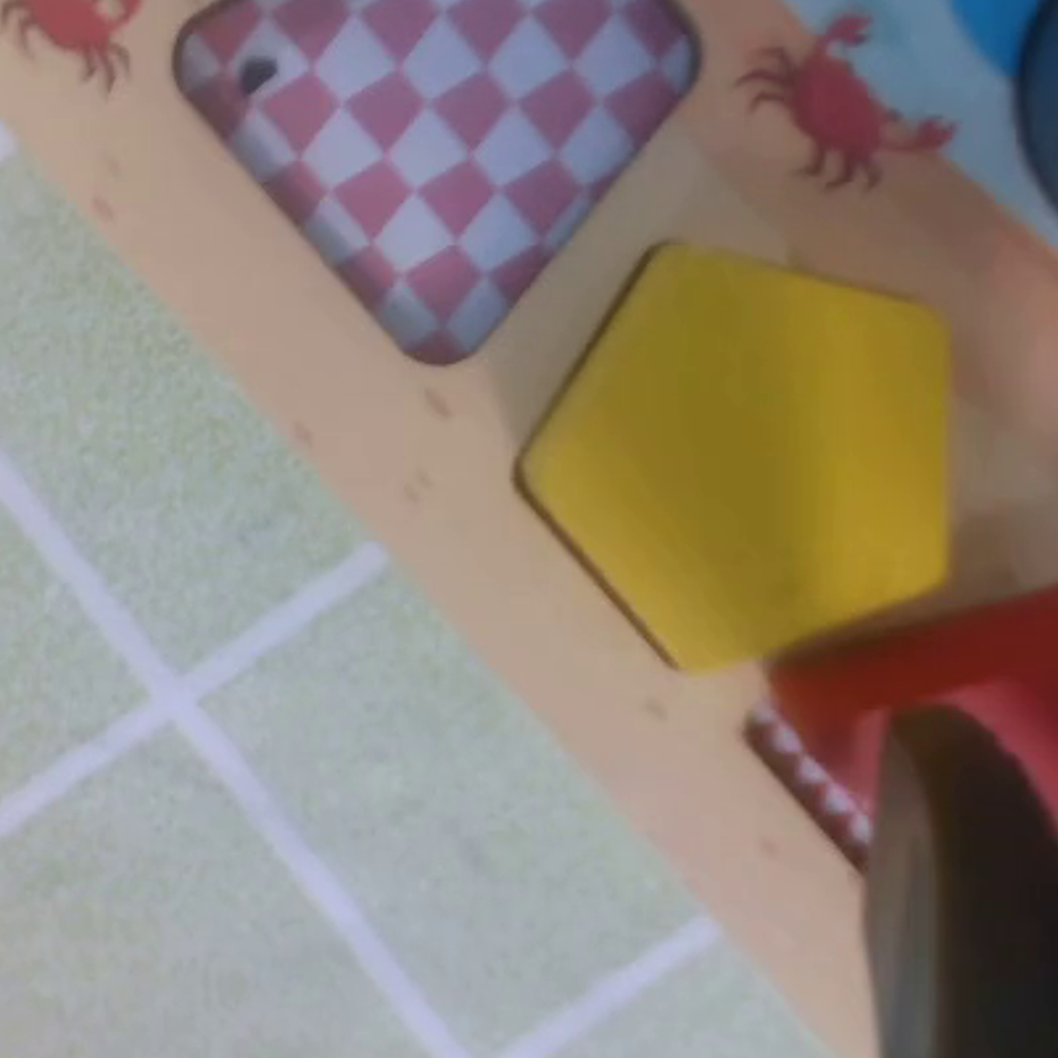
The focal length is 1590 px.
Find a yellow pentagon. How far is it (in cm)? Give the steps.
Location: (737, 457)
Opposite edges: (549, 419), (947, 525)
Apparent size = √((947 − 549)² + (525 − 419)²) = 412 px
Physical size ≈ 3.6 cm
Distance from the camera = focal length × physical size ÷ apparent size = 1590 × 3.6 ÷ 412 = 13.9 cm
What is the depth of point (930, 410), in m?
0.138
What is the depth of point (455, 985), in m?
0.148
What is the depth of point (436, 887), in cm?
14.6
